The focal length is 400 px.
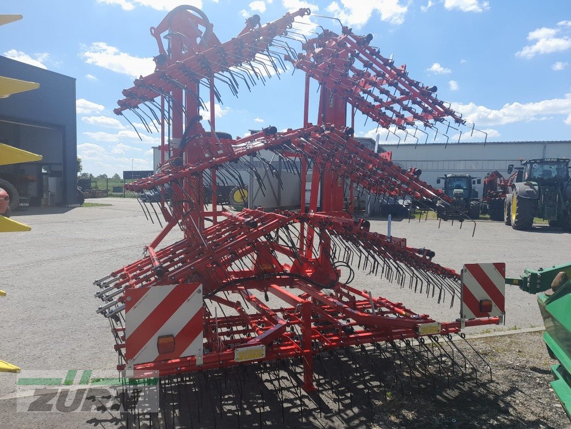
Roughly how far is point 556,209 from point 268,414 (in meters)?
14.1

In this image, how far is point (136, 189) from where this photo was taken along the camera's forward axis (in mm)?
2895

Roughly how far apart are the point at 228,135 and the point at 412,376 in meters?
3.68

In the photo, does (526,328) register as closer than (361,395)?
No

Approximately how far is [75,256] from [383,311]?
274 inches

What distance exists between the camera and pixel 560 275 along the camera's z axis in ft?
9.42

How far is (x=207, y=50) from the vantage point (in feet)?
10.8

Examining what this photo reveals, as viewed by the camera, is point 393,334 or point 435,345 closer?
point 393,334

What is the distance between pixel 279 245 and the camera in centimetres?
354

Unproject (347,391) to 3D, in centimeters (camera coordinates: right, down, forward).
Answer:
(51, 144, 329)

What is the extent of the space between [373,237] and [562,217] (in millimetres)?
13400

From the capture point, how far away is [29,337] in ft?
14.1

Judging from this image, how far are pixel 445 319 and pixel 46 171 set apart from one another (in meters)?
22.1

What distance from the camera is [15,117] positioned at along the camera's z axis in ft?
58.1

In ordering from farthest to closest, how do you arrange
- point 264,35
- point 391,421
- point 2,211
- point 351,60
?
point 351,60 > point 264,35 > point 391,421 > point 2,211

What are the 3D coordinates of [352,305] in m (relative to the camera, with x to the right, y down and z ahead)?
(0.66, 0.90, 4.04)

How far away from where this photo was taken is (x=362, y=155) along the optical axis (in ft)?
11.3

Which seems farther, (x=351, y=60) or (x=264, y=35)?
(x=351, y=60)

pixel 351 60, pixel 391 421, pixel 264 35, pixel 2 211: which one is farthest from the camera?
pixel 351 60

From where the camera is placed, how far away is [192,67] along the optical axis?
11.1 feet

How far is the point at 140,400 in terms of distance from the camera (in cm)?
312

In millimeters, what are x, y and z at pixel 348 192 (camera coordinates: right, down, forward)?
(826, -285, 5316)

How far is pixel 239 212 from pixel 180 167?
1.59m
